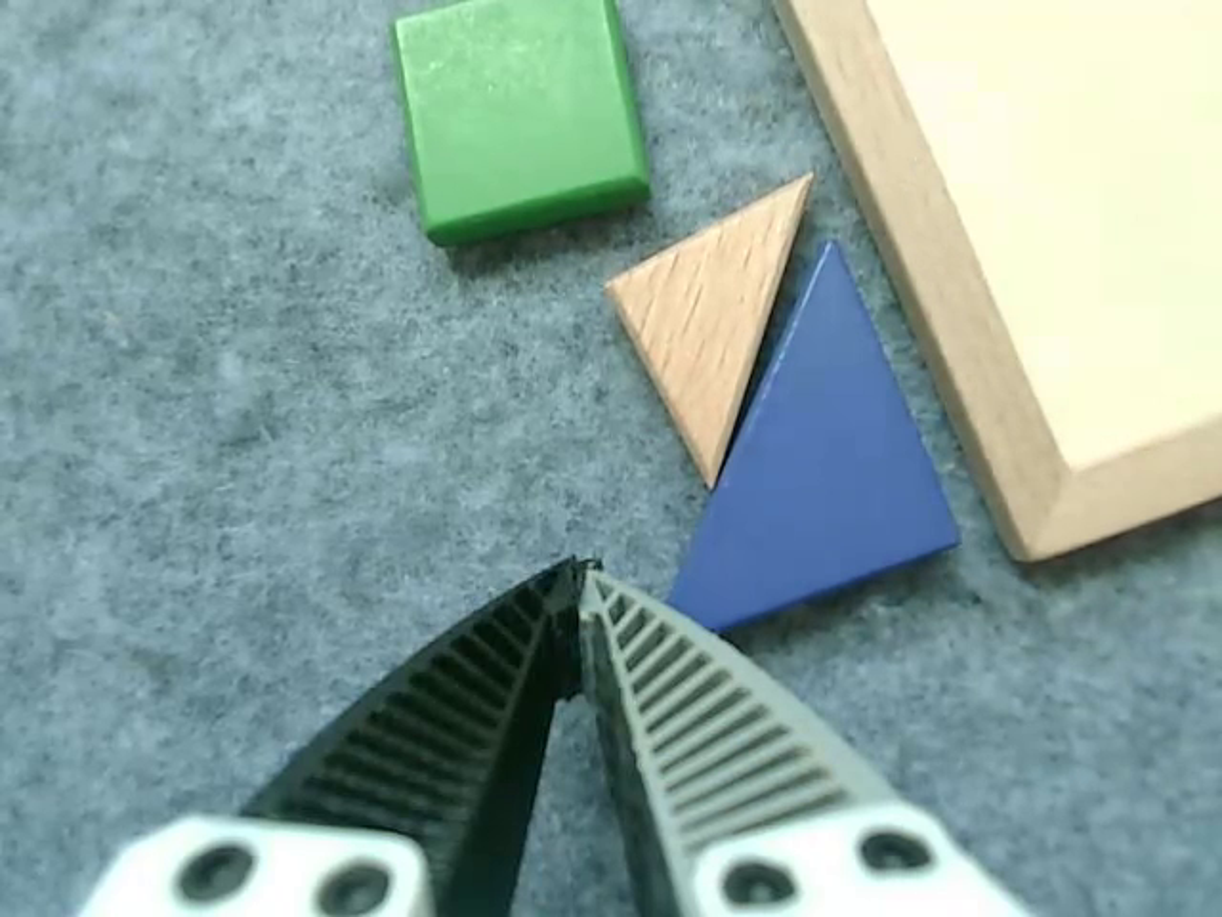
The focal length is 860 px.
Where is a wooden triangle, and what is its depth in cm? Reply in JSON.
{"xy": [694, 304], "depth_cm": 12.4}
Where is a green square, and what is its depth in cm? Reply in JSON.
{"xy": [524, 125], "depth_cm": 12.9}
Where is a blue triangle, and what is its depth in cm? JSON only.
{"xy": [825, 501], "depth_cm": 12.0}
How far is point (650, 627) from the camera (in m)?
0.106
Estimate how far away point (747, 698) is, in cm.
9.4
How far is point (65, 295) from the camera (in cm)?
14.4
